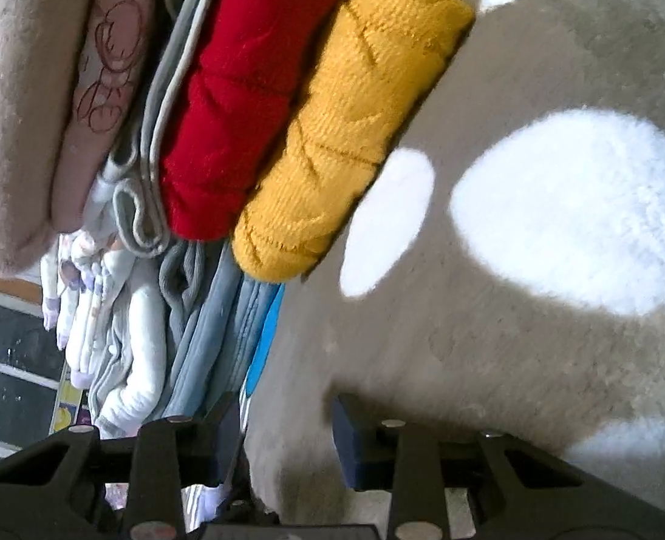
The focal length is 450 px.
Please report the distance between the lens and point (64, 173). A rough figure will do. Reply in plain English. The photo places point (64, 173) at a depth of 196 mm.
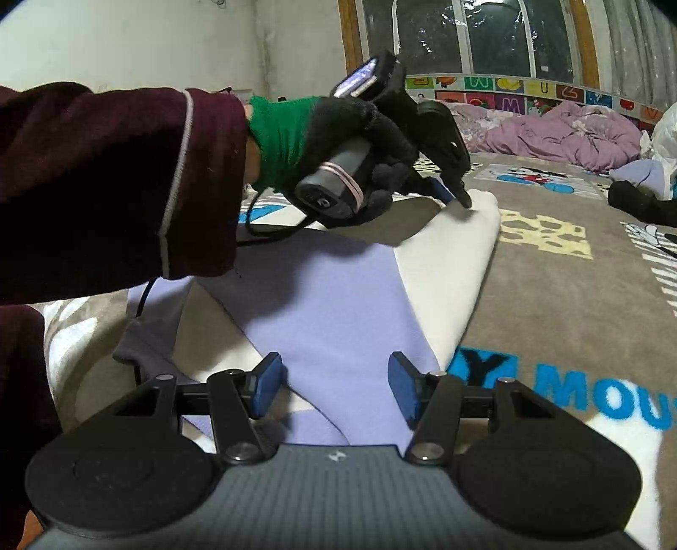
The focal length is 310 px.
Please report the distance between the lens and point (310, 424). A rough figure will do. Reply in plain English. The photo places point (310, 424) at a depth of 129 mm.
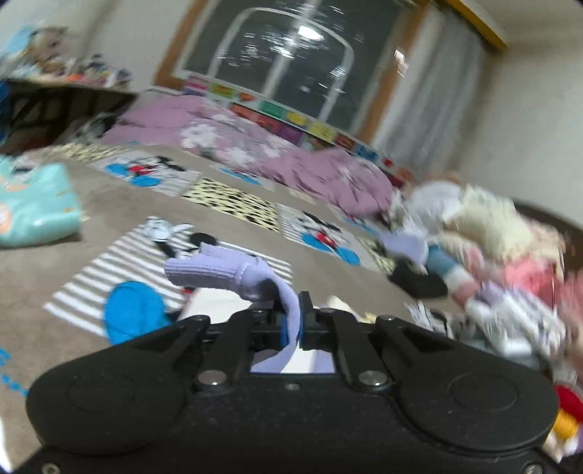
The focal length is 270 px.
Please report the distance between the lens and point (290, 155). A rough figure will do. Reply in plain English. The photo places point (290, 155) at a depth of 1447 mm.
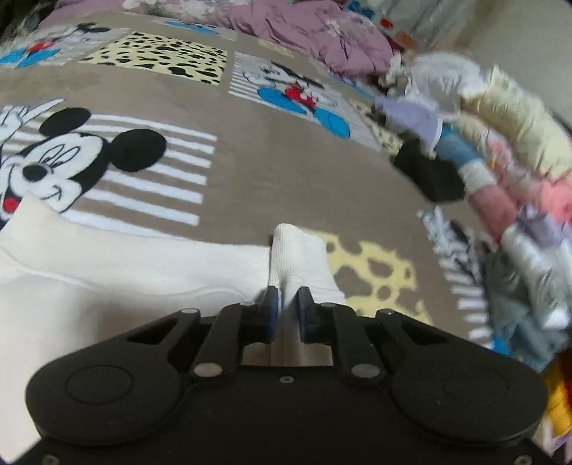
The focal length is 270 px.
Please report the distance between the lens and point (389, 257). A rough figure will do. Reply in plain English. The photo places point (389, 257) at a depth of 265 mm.
